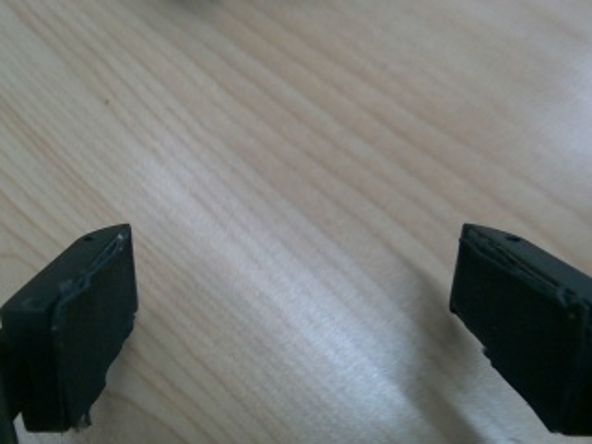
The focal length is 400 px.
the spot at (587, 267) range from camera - 119 mm.
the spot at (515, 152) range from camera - 137 mm.
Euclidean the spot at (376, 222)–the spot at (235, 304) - 47 mm.
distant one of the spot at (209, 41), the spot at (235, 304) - The spot at (209, 41).
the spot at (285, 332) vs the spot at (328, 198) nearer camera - The spot at (285, 332).
